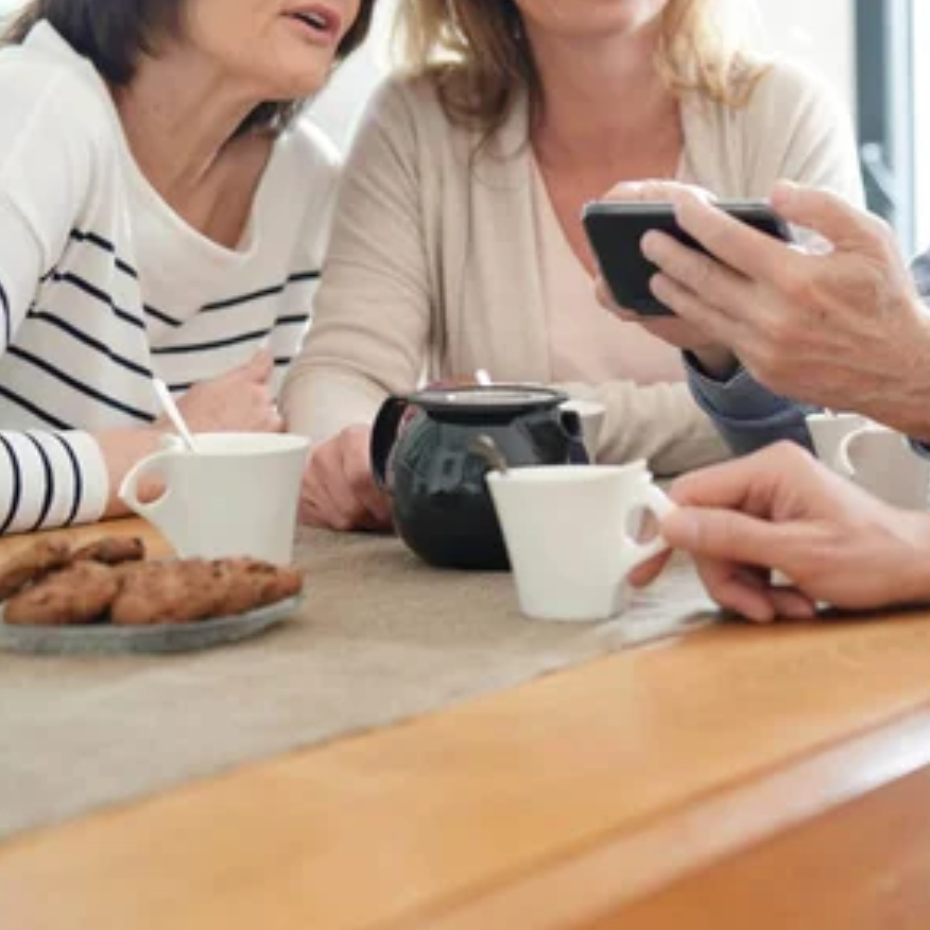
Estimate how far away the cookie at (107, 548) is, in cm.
123.1
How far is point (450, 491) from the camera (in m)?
1.37
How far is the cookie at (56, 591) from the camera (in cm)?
113.8
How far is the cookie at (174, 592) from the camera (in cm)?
113.1
